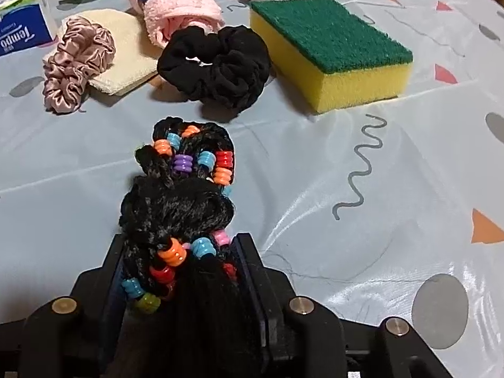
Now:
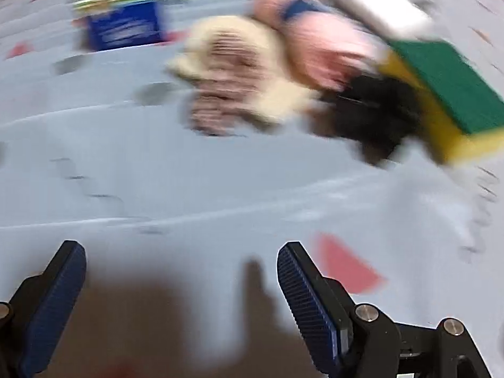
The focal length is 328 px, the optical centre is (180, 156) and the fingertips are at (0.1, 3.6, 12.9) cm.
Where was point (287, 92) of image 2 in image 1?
[131, 65]
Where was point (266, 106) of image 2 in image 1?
[102, 79]
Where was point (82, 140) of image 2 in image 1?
out of view
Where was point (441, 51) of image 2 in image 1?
[311, 3]
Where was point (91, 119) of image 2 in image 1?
out of view
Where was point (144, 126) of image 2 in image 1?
[9, 113]
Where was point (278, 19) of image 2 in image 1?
[139, 4]
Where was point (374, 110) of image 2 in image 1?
[209, 64]
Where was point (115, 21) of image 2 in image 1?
[3, 28]
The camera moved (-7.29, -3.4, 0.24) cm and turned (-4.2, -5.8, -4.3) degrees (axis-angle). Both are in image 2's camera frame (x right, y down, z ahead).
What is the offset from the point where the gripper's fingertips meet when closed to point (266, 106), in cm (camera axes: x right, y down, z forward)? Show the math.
Match in image 1: (102, 79)
Lens distortion: small
Without the rotation = (102, 79) rotated by (4.2, 5.8, 4.3) degrees = (142, 50)
Disparity in x = 142 - 266 = -124 px
Pixels from centre = 142 - 180 = -38 px
Depth = (focal length · move right - pixels from centre · move ahead) / disparity = (328 · (-7.29) - (-38) · 0.24) / (-124) = (-2391.12 - (-9.12)) / (-124) = -2382 / (-124) = 19.2 cm
Right of the camera ≈ 5.2 cm
Down from the camera ≈ -3.0 cm
Offset = (right, down, depth) - fingertips = (5.2, -3.0, 19.2) - (0.1, 3.6, 12.9) = (5.1, -6.6, 6.3) cm
Between the fingers? no
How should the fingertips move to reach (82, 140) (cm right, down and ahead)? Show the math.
Match in image 1: out of view, so can't triangulate
Estimated depth ≈ 21.0 cm
Right of the camera ≈ -6.5 cm
Down from the camera ≈ -1.1 cm
Offset = (right, down, depth) - fingertips = (-6.5, -1.1, 21.0) - (0.1, 3.6, 12.9) = (-6.6, -4.7, 8.1) cm
Between the fingers? no
